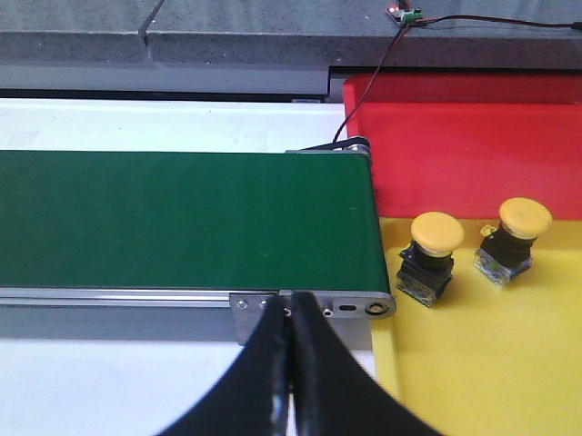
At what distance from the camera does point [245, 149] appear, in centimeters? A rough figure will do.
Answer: approximately 54 cm
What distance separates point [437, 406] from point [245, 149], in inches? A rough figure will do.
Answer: approximately 13 in
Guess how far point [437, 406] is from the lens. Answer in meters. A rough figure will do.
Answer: approximately 0.32 m
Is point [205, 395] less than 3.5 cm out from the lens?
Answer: no
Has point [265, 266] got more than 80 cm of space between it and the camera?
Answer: no
